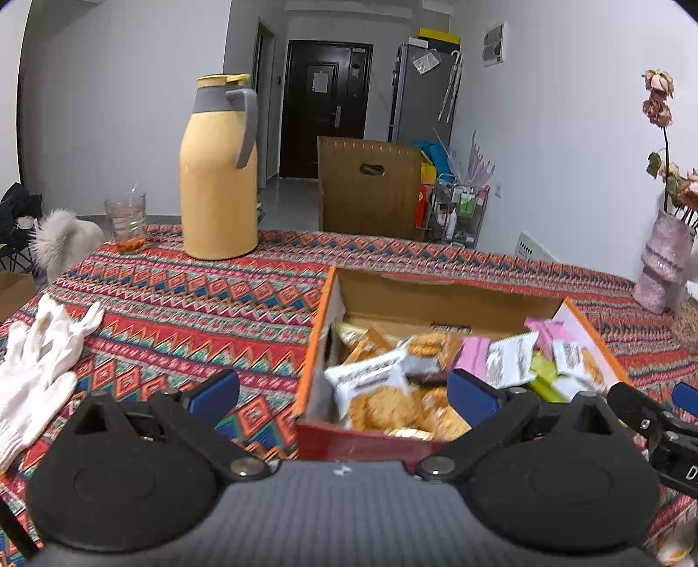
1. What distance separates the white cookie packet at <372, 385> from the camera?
Looks like 23.2 cm.
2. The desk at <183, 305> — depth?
It's about 40.0 cm away.
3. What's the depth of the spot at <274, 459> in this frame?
23.4 cm from the camera.
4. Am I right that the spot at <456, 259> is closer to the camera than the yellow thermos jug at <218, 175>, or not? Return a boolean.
False
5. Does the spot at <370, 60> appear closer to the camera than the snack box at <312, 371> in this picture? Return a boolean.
False
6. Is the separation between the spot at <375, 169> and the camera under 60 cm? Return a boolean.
False
